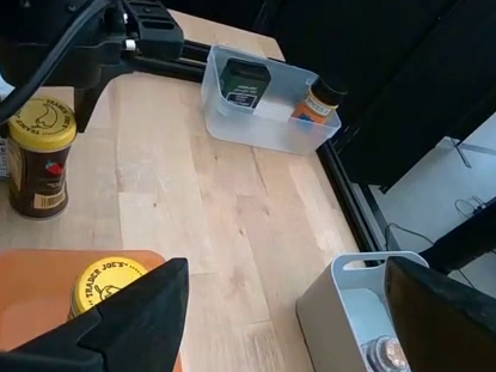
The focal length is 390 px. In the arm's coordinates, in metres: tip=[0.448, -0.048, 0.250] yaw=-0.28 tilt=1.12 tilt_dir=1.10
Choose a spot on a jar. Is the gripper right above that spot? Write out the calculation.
Jar: at (41, 159)
Going straight down, the gripper lands: below the picture
Error right in the picture: about -0.122 m
Error up in the picture: about 0.163 m
Picture right, in the arm's axes = (cos(yaw), sin(yaw)) = (cos(-0.28), sin(-0.28)) = (0.961, -0.276)
Picture up, in the arm's axes = (-sin(yaw), cos(yaw)) = (0.276, 0.961)
Move = error right * picture right + error up * picture up = -0.122 * (0.961, -0.276) + 0.163 * (0.276, 0.961) = (-0.072, 0.190) m
New position = tip + move = (0.448, -0.048) + (-0.072, 0.190) = (0.376, 0.142) m
Length of the move = sqrt((-0.072)^2 + 0.190^2) = 0.203 m
Lined up (within 0.02 m)? 0.203 >= 0.02, so no
